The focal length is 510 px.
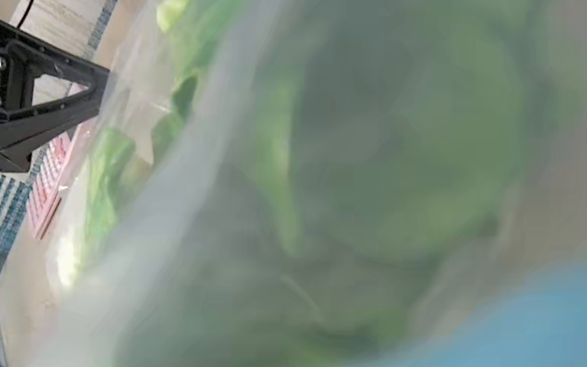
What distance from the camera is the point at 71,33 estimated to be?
62.4 cm

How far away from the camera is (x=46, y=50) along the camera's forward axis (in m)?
0.277

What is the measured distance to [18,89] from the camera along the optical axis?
277mm

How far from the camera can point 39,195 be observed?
51.4cm

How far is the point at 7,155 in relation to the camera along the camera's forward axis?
0.931ft
